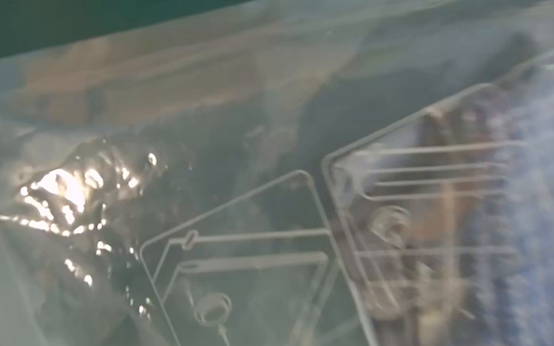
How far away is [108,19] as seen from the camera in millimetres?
109

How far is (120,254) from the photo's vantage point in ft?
0.374

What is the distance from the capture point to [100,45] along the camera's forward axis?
0.108 meters

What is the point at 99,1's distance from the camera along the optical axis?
107 mm

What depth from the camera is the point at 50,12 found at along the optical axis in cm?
10.1

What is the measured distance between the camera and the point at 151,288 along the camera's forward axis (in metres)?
0.119

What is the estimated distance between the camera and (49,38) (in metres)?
0.101

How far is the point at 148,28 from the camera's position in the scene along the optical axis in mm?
115

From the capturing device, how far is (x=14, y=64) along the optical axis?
0.318 feet
